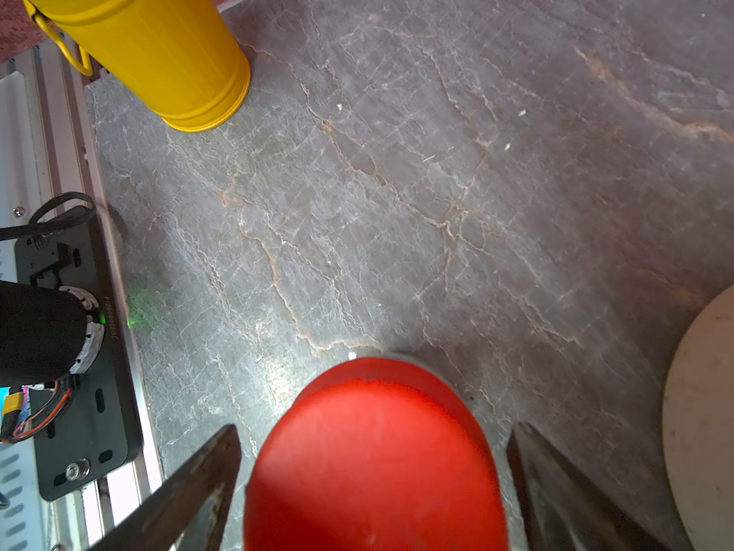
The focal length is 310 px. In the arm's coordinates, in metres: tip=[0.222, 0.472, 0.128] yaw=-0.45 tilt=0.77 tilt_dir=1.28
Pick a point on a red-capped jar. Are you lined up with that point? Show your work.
Red-capped jar: pixel (374, 458)
Where the gripper would land if lowered vertically: (372, 446)
Offset right in the image ≈ 0.004 m
Offset up in the image ≈ 0.002 m
Image right, in the arm's axes = (cos(yaw), sin(yaw)) = (cos(-0.45), sin(-0.45)) = (0.900, -0.435)
Image up, in the arm's axes = (-sin(yaw), cos(yaw)) = (0.435, 0.900)
Move = offset right × image right + offset up × image up = 0.004 × (0.900, -0.435) + 0.002 × (0.435, 0.900) = (0.004, 0.000) m
New position = tip + move = (0.222, 0.472) + (0.004, 0.000) = (0.226, 0.472) m
Length of the move = √(0.004² + 0.000²) = 0.004 m
Lined up (within 0.02 m)? 0.004 < 0.02, so yes
